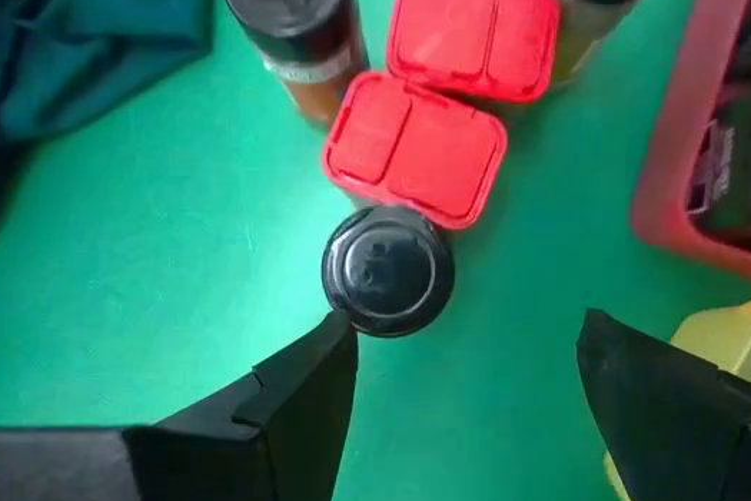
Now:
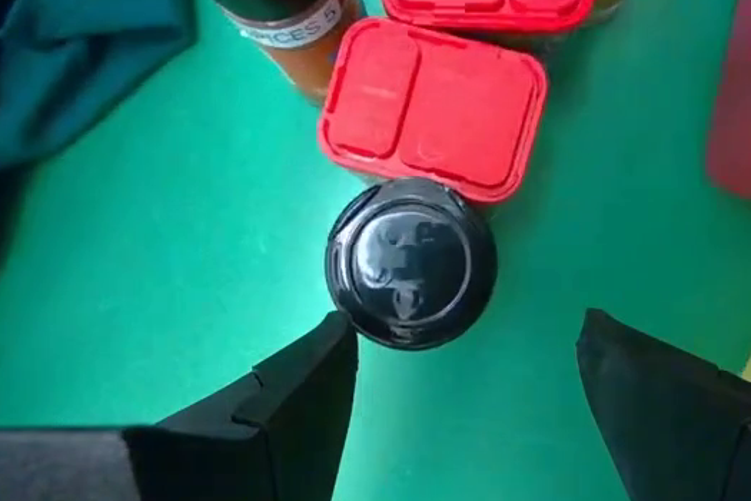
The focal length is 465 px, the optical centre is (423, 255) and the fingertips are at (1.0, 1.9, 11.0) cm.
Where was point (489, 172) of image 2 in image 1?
[455, 205]
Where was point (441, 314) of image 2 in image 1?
[407, 311]
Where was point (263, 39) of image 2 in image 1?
[284, 73]
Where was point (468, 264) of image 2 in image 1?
[433, 275]
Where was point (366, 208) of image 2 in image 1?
[358, 225]
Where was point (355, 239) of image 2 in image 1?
[347, 249]
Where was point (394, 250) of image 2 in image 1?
[377, 260]
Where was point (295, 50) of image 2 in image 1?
[308, 86]
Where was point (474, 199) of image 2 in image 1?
[441, 226]
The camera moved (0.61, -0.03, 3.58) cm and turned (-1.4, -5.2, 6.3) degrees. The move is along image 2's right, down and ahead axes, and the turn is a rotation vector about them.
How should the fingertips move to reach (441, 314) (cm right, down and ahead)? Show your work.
In image 1: (407, 311)
Lens distortion: small
Without the rotation = (407, 311) rotated by (1.4, 5.2, -6.3) degrees = (455, 299)
Parallax in y = 299 - 314 = -15 px
Pixels from centre = 299 - 255 = 44 px
Depth = (focal length * move down - pixels from centre * move ahead) / parallax = (465 * (-0.03) - 44 * 3.58) / (-15) = (-13.95 - 157.52) / (-15) = -171.47 / (-15) = 11.4 cm
Right of the camera = (x - centre x) * depth / focal length = (441 - 423) * 11.4 / 465 = 0.4 cm
Down from the camera = (y - centre y) * depth / focal length = (314 - 255) * 11.4 / 465 = 1.4 cm
From the fingertips = (right, down, depth) - fingertips = (0.4, 1.4, 11.4) - (1.0, 1.9, 11.0) = (-0.6, -0.5, 0.4) cm
Between the fingers? maybe
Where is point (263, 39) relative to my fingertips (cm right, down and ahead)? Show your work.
In image 1: (284, 73)
Lens distortion: small
Without the rotation = (284, 73) rotated by (1.4, 5.2, -6.3) degrees = (308, 78)
Parallax in x = 308 - 263 = 45 px
Pixels from centre = 308 - 423 = -115 px
Depth = (focal length * move right - pixels from centre * move ahead) / parallax = (465 * 0.61 - (-115) * 3.58) / 45 = (283.65 - (-411.7)) / 45 = 695.35 / 45 = 15.5 cm
Right of the camera = (x - centre x) * depth / focal length = (263 - 423) * 15.5 / 465 = -5.3 cm
Down from the camera = (y - centre y) * depth / focal length = (39 - 255) * 15.5 / 465 = -7.2 cm
From the fingertips = (right, down, depth) - fingertips = (-5.3, -7.2, 15.5) - (1.0, 1.9, 11.0) = (-6.3, -9.1, 4.5) cm
Between the fingers? no
